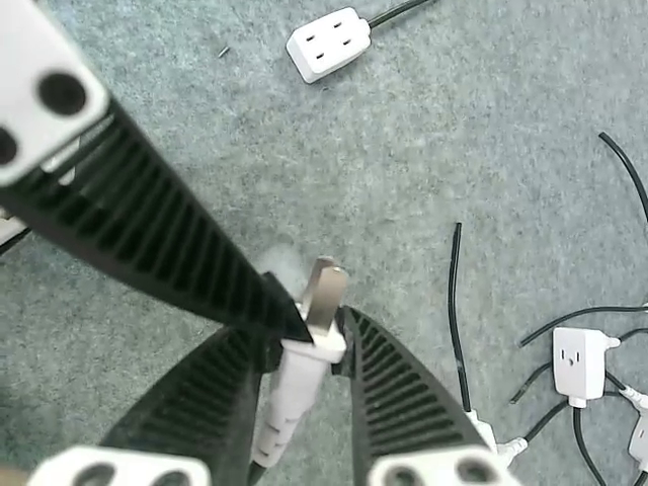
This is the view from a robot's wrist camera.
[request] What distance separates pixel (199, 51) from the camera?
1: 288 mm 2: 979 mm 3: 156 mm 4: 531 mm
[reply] 1
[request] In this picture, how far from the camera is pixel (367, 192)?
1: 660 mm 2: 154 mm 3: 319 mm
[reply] 3
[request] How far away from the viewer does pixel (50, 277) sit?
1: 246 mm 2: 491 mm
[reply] 1
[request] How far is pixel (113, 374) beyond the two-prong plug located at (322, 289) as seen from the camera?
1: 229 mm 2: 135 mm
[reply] 2
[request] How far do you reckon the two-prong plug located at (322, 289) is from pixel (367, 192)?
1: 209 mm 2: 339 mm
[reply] 1
